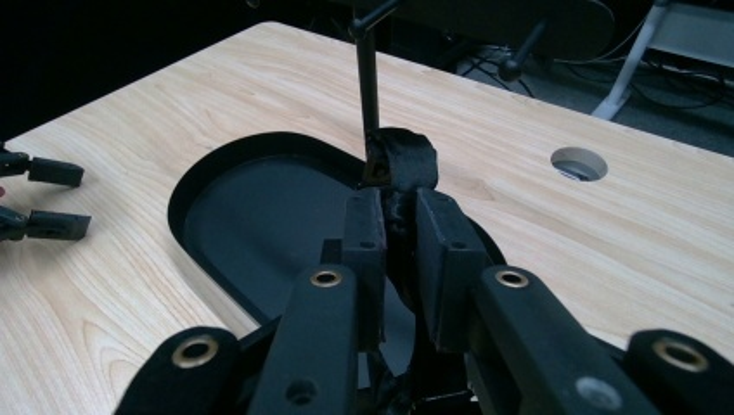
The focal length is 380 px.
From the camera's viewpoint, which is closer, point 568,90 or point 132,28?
point 132,28

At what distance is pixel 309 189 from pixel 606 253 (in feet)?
0.826

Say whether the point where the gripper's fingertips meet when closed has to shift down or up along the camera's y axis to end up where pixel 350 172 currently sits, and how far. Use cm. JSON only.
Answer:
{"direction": "up", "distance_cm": 3.9}

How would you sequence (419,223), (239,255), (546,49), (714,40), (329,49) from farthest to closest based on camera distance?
(714,40)
(329,49)
(239,255)
(546,49)
(419,223)

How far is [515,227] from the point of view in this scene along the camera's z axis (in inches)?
12.16

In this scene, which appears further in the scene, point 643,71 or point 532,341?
point 643,71

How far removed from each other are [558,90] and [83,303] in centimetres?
168.8

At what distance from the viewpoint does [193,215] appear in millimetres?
340

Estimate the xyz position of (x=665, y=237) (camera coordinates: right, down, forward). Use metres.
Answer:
(0.234, 0.024, 0.292)

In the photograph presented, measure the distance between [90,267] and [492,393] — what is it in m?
0.351

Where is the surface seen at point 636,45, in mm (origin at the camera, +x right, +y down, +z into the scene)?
(905, -542, 1252)

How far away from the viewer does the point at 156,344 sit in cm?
26.1

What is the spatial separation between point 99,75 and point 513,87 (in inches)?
56.61

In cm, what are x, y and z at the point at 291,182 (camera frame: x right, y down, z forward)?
(-7.1, -2.4, 35.9)

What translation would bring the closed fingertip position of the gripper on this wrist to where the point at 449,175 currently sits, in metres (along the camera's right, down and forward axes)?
(0.069, -0.036, 0.244)

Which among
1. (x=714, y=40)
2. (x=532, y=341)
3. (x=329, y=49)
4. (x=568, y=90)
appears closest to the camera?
(x=532, y=341)

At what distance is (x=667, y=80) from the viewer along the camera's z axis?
1546 mm

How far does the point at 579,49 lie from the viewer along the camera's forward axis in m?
0.154

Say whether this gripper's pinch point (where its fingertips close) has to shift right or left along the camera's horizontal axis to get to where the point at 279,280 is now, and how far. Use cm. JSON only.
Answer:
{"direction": "left", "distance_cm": 7.5}

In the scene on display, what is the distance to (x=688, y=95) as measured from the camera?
4.808 ft

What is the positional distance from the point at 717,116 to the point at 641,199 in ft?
4.987

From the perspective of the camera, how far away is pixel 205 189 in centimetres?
36.1

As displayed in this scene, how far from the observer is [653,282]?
26.8 cm

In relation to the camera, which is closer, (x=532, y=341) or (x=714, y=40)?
(x=532, y=341)

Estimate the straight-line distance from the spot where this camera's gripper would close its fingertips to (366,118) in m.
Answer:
0.166

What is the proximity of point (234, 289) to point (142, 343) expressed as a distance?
70 millimetres

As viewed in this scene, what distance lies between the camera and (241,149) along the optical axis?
1.217 feet
